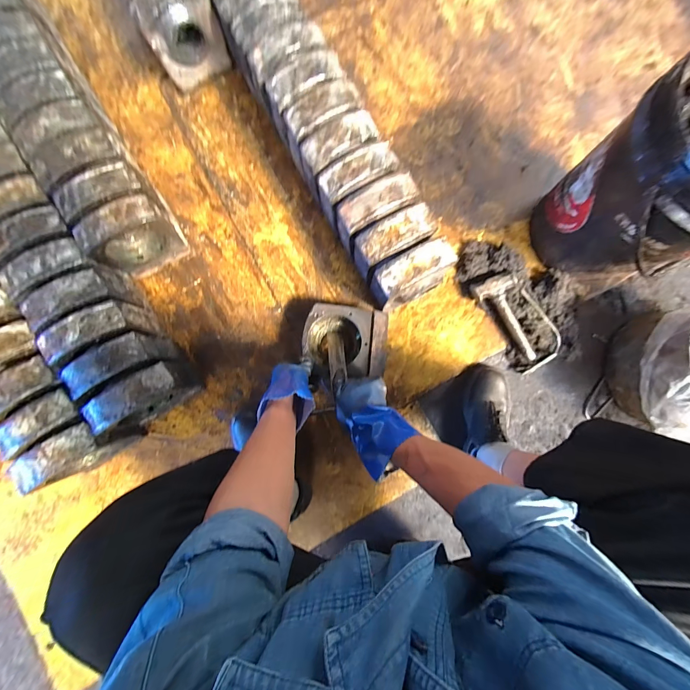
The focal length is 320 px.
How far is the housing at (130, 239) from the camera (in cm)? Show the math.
Endpoints: (86, 254), (172, 215)
Actual span ~ 20.8 cm
Apparent span = sqrt((172 - 86)**2 + (254 - 215)**2) = 94 px
Depth = focal length * actual span / apparent span = 320 * 20.8 / 94 = 70.8 cm
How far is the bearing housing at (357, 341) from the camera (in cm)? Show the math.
Endpoints: (301, 340), (387, 340)
Actual span ~ 20.3 cm
Apparent span = 387 - 301 = 86 px
Depth = focal length * actual span / apparent span = 320 * 20.3 / 86 = 75.5 cm
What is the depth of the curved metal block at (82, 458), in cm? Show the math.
Endpoints: (21, 494), (139, 434)
Actual span ~ 27.5 cm
Apparent span = sqrt((139 - 21)**2 + (494 - 434)**2) = 132 px
Depth = focal length * actual span / apparent span = 320 * 27.5 / 132 = 66.7 cm
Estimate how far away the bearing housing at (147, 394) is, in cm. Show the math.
Endpoints: (88, 425), (191, 370)
Actual span ~ 25.2 cm
Apparent span = sqrt((191 - 88)**2 + (425 - 370)**2) = 117 px
Depth = focal length * actual span / apparent span = 320 * 25.2 / 117 = 68.9 cm
